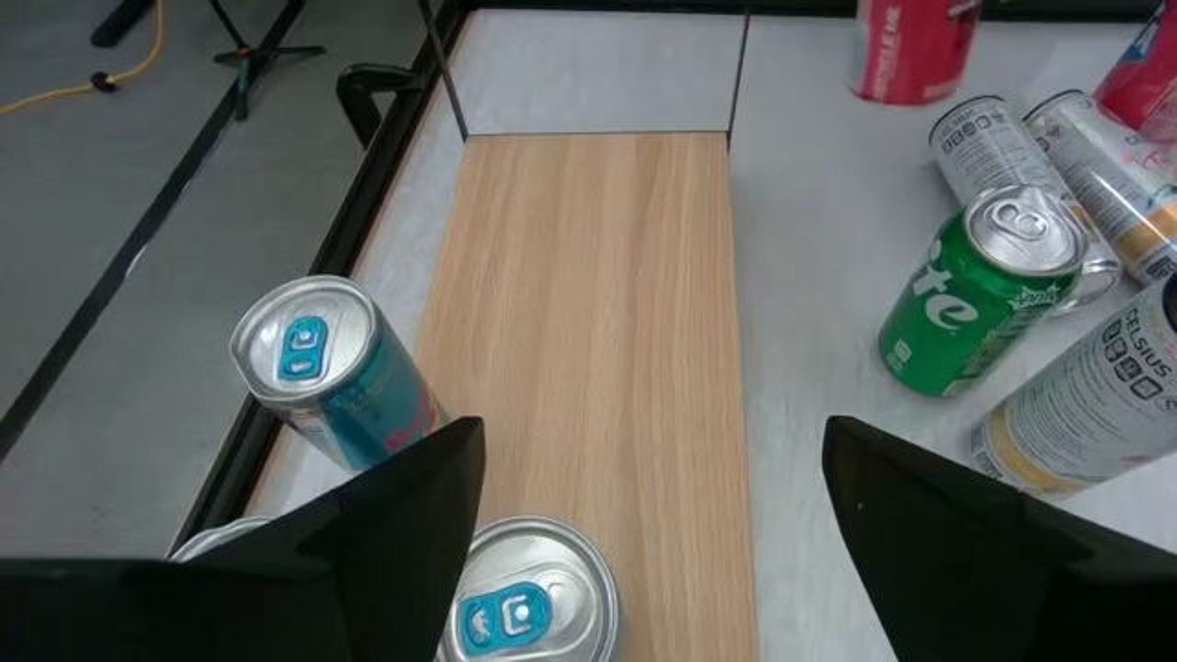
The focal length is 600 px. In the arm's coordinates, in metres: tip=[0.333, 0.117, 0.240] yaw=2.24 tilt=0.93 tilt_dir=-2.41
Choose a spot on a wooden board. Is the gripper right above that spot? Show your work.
Wooden board: at (578, 348)
Spot straight below the gripper: (652, 611)
Gap right in the picture ≈ -0.037 m
Gap up in the picture ≈ 0.145 m
Picture right, in the arm's axes = (cos(yaw), sin(yaw)) = (cos(2.24), sin(2.24)) = (-0.620, 0.784)
Picture up, in the arm's axes = (-sin(yaw), cos(yaw)) = (-0.784, -0.620)
Move = gap right × picture right + gap up × picture up = -0.037 × (-0.620, 0.784) + 0.145 × (-0.784, -0.620) = (-0.091, -0.119) m
New position = tip + move = (0.333, 0.117) + (-0.091, -0.119) = (0.242, -0.002) m
Distance to move = √((-0.091)² + (-0.119)²) = 0.150 m
Lined up (within 0.02 m)? 0.150 ≥ 0.02, so no
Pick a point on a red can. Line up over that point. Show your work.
Red can: at (913, 43)
Spot straight below the gripper: (652, 611)
Gap right in the picture ≈ 0.168 m
Gap up in the picture ≈ 0.289 m
Picture right, in the arm's axes = (cos(yaw), sin(yaw)) = (cos(2.24), sin(2.24)) = (-0.620, 0.784)
Picture up, in the arm's axes = (-sin(yaw), cos(yaw)) = (-0.784, -0.620)
Move = gap right × picture right + gap up × picture up = 0.168 × (-0.620, 0.784) + 0.289 × (-0.784, -0.620) = (-0.331, -0.047) m
New position = tip + move = (0.333, 0.117) + (-0.331, -0.047) = (0.002, 0.070) m
Distance to move = √((-0.331)² + (-0.047)²) = 0.334 m
Already lined up (within 0.02 m)? 0.334 ≥ 0.02, so no
